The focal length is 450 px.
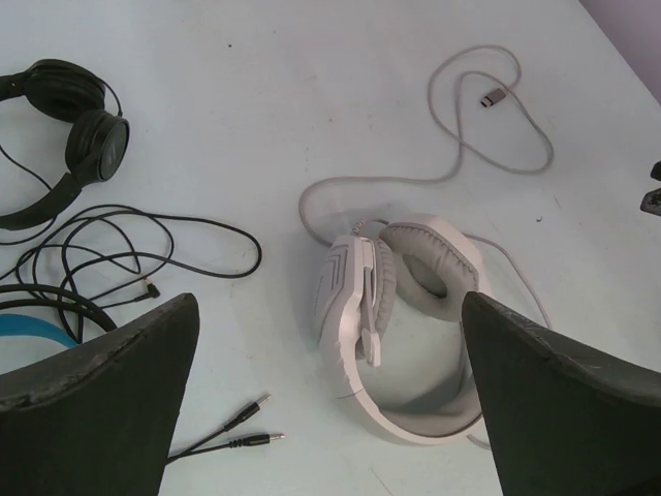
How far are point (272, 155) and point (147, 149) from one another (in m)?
0.136

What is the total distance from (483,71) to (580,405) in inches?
26.92

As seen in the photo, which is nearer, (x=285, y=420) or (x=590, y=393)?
(x=590, y=393)

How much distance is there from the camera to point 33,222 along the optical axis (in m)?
0.406

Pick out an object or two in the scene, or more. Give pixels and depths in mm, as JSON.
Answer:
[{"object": "plug", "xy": [492, 98], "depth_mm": 638}]

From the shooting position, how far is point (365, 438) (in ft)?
1.337

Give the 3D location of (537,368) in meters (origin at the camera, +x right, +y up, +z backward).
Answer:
(0.043, -0.025, -0.092)

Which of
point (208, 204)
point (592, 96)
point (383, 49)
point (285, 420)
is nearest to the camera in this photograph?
point (285, 420)

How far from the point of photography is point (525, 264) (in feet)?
1.739

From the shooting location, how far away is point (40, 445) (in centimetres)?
6.8

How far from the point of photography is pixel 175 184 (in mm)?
474

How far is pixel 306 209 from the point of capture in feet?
1.628

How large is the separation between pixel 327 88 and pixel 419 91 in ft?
0.435

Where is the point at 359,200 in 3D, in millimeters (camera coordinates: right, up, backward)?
(34, 55, -517)

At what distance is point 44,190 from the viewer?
44.0 centimetres

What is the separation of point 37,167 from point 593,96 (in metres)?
0.774

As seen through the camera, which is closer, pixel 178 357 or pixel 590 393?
pixel 590 393

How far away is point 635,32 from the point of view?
0.772 meters
